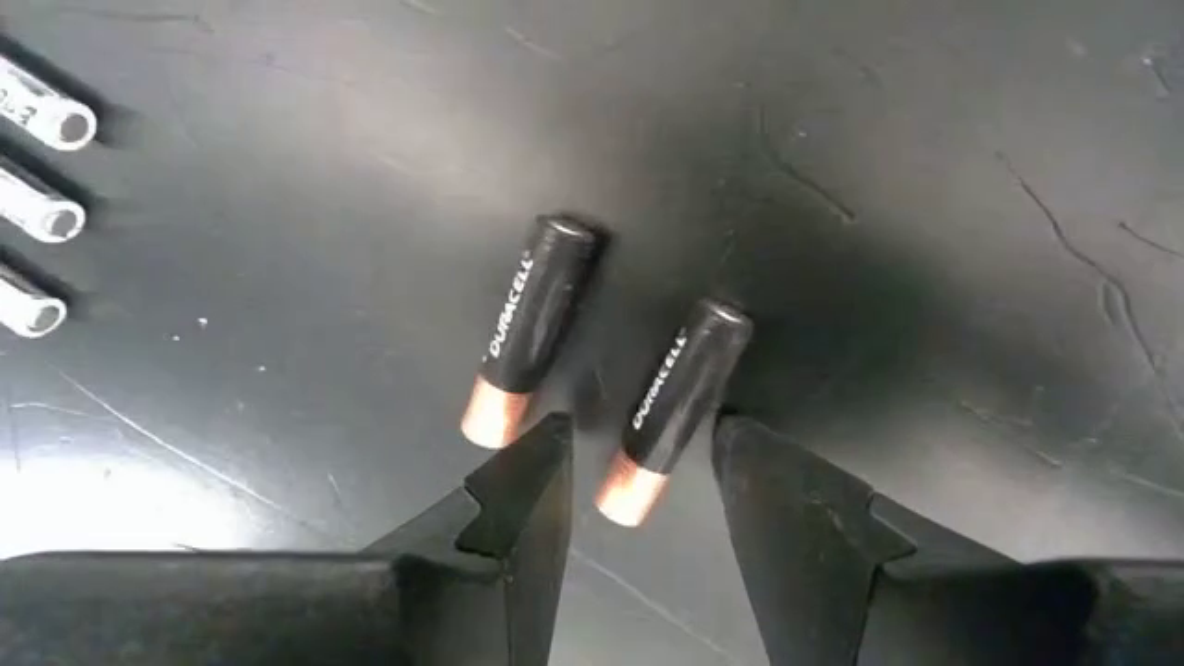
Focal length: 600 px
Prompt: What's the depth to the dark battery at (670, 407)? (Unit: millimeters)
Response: About 106 millimeters.

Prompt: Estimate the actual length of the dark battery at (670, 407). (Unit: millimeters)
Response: About 46 millimeters.

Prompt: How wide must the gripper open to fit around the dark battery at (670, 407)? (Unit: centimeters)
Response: About 1.1 centimeters.

